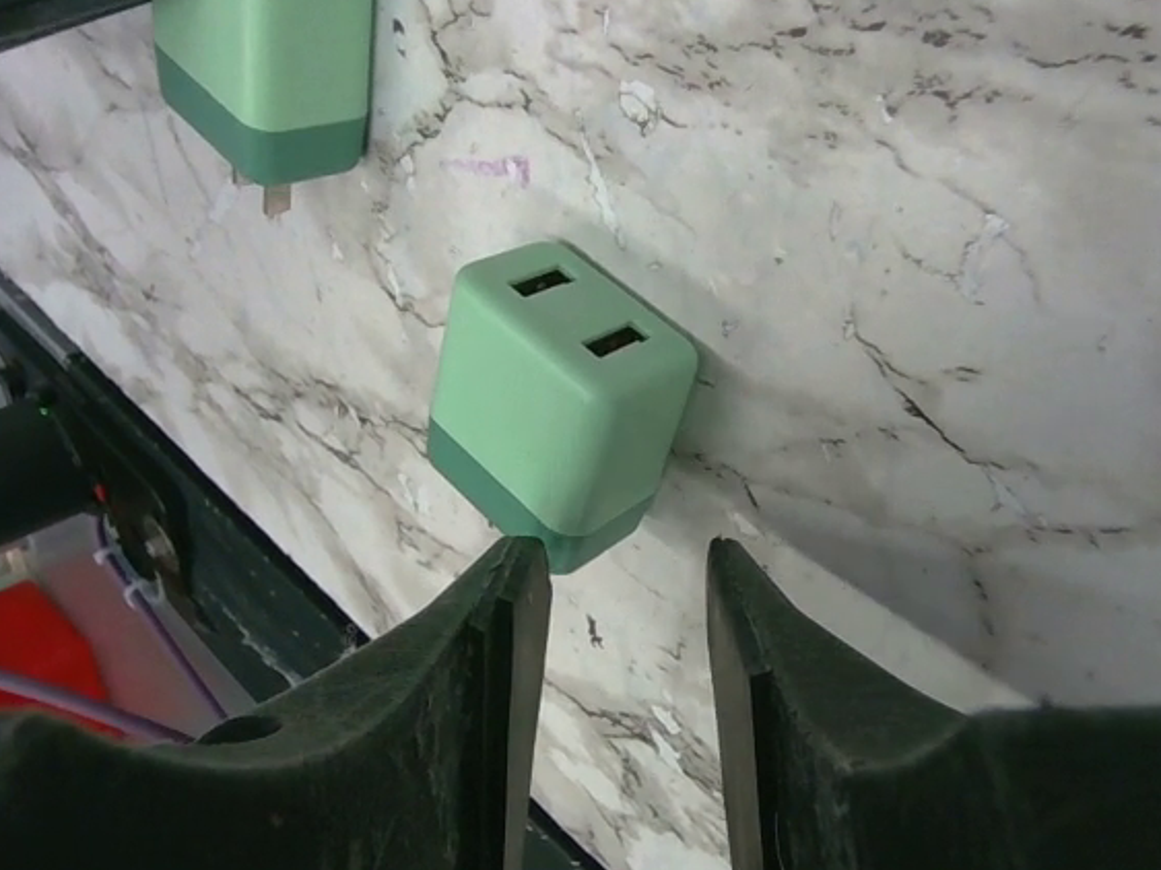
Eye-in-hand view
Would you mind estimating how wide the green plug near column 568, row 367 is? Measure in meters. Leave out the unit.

0.046

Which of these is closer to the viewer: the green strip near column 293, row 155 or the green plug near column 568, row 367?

green plug

